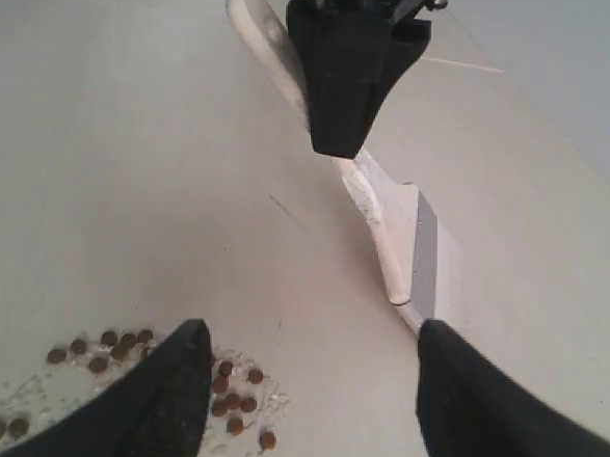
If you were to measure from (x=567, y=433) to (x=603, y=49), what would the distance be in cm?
57.9

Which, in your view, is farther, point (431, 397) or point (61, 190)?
point (61, 190)

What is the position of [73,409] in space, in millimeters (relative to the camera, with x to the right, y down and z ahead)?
(-103, 81, 235)

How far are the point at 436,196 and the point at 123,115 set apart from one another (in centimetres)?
27.3

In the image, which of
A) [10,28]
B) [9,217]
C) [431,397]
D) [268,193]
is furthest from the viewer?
[10,28]

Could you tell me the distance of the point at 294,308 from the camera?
0.308 m

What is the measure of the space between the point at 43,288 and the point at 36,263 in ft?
0.065

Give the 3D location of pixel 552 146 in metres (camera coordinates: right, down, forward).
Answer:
(0.273, -0.090, 0.564)

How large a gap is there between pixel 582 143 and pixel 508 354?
346 millimetres

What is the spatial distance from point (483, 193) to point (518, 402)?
400mm

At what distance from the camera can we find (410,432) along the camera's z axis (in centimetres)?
26.4

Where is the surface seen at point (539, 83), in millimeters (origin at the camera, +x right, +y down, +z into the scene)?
(292, -180, 633)

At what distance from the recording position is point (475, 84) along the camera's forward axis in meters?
0.656

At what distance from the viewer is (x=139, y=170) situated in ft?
1.237

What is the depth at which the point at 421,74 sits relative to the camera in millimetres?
644

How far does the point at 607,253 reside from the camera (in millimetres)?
428

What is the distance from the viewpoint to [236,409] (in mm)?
252

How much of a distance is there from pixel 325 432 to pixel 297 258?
12.1 centimetres

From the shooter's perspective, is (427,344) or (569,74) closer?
(427,344)

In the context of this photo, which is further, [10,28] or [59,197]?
[10,28]

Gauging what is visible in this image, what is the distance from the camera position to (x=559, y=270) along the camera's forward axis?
0.396 meters

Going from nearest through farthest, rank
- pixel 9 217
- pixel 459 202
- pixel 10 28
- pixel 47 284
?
pixel 47 284
pixel 9 217
pixel 459 202
pixel 10 28

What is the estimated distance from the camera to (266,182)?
1.313ft
